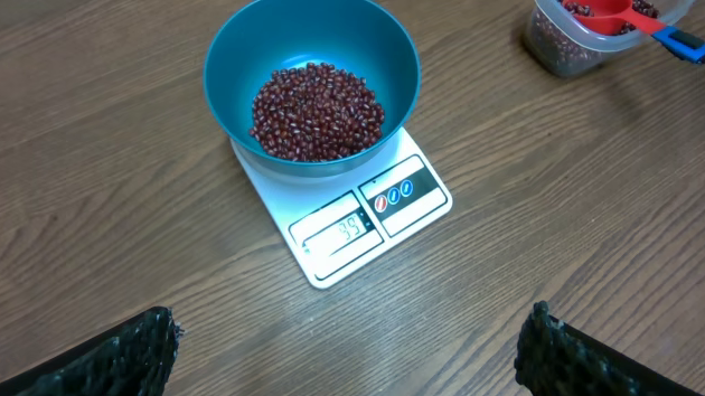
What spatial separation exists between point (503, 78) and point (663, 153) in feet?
0.612

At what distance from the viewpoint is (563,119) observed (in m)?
0.396

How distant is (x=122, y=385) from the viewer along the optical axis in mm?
77

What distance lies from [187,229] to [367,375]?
20.7 centimetres

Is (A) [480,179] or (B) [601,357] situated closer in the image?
(B) [601,357]

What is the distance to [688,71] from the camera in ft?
1.398

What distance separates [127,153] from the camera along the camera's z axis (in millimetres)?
363

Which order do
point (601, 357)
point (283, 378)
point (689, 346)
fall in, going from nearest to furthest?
point (601, 357), point (283, 378), point (689, 346)

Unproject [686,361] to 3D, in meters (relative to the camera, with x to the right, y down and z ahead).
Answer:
(0.291, 0.143, 0.312)

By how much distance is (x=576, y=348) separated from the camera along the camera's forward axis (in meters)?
0.075

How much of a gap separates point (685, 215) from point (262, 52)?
1.462 feet

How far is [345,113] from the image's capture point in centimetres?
32.8

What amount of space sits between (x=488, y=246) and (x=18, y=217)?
441 mm

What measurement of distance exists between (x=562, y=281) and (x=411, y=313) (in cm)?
14.5

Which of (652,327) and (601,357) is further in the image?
(652,327)

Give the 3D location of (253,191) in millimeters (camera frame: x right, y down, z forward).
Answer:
(-96, -6, 353)

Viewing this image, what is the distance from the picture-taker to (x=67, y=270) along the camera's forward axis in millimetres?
321

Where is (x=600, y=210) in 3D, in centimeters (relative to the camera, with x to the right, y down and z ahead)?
(24.8, 1.3, 35.9)

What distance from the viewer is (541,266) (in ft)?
1.104

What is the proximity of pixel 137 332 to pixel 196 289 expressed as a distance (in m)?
0.260

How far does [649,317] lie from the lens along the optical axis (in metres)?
0.324

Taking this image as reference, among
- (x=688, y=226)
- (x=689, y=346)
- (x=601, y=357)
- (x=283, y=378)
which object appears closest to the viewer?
(x=601, y=357)

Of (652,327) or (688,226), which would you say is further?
(688,226)
